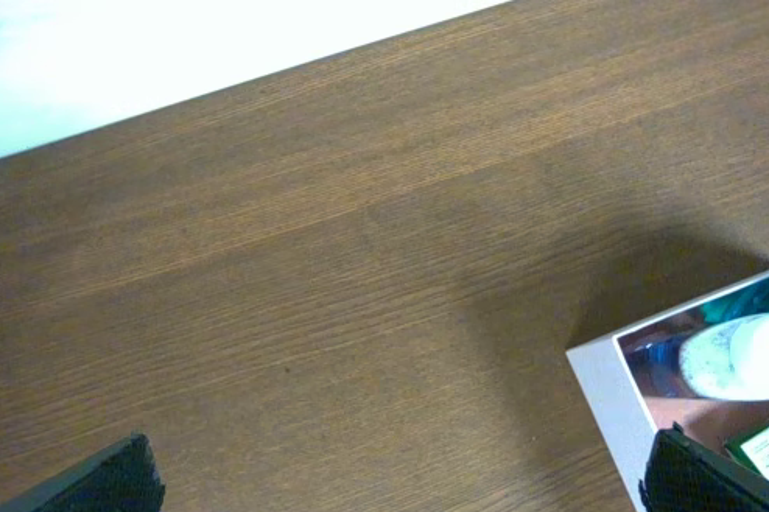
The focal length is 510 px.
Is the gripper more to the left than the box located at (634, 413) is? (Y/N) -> Y
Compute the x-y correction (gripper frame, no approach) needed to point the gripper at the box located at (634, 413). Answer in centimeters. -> right by 13.6, down by 13.1
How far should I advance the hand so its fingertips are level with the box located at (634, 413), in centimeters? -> 16.5
